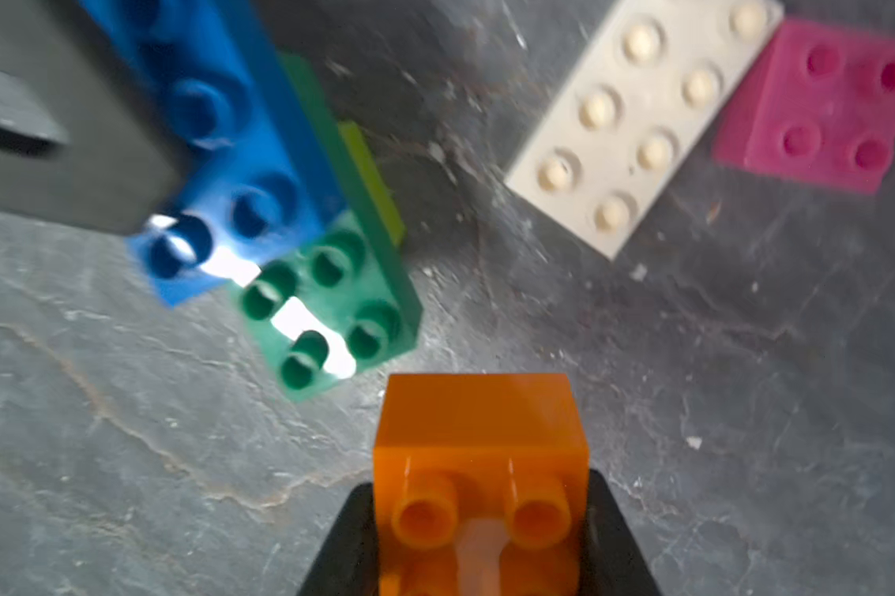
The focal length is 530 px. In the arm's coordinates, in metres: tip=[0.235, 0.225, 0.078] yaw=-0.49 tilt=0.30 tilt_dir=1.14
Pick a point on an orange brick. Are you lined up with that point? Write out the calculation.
Orange brick: pixel (481, 422)
Where the gripper would land: (468, 527)
Error right in the image ≈ 0.002 m
Error up in the image ≈ 0.025 m
Image right, in the arm's axes = (cos(yaw), sin(yaw)) = (cos(-0.49), sin(-0.49)) = (0.882, -0.471)
Image up, in the arm's axes = (-sin(yaw), cos(yaw)) = (0.471, 0.882)
Move = error right · image right + error up · image up = 0.002 · (0.882, -0.471) + 0.025 · (0.471, 0.882) = (0.014, 0.021) m
Goal = tip + move = (0.235, 0.225) + (0.014, 0.021) = (0.249, 0.246) m
Distance to move = √(0.014² + 0.021²) = 0.025 m
Lined up (within 0.02 m)? 0.025 ≥ 0.02, so no
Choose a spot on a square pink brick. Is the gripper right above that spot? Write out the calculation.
Square pink brick: pixel (822, 106)
Where the gripper would land: (468, 527)
Error right in the image ≈ 0.080 m
Error up in the image ≈ 0.072 m
Image right, in the arm's axes = (cos(yaw), sin(yaw)) = (cos(-0.49), sin(-0.49)) = (0.882, -0.471)
Image up, in the arm's axes = (-sin(yaw), cos(yaw)) = (0.471, 0.882)
Move = error right · image right + error up · image up = 0.080 · (0.882, -0.471) + 0.072 · (0.471, 0.882) = (0.104, 0.026) m
Goal = tip + move = (0.235, 0.225) + (0.104, 0.026) = (0.339, 0.251) m
Distance to move = √(0.104² + 0.026²) = 0.107 m
Lined up (within 0.02 m)? 0.107 ≥ 0.02, so no
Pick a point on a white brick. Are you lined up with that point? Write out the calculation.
White brick: pixel (643, 91)
Where the gripper would land: (468, 527)
Error right in the image ≈ 0.039 m
Error up in the image ≈ 0.074 m
Image right, in the arm's axes = (cos(yaw), sin(yaw)) = (cos(-0.49), sin(-0.49)) = (0.882, -0.471)
Image up, in the arm's axes = (-sin(yaw), cos(yaw)) = (0.471, 0.882)
Move = error right · image right + error up · image up = 0.039 · (0.882, -0.471) + 0.074 · (0.471, 0.882) = (0.069, 0.047) m
Goal = tip + move = (0.235, 0.225) + (0.069, 0.047) = (0.304, 0.272) m
Distance to move = √(0.069² + 0.047²) = 0.083 m
Lined up (within 0.02 m)? 0.083 ≥ 0.02, so no
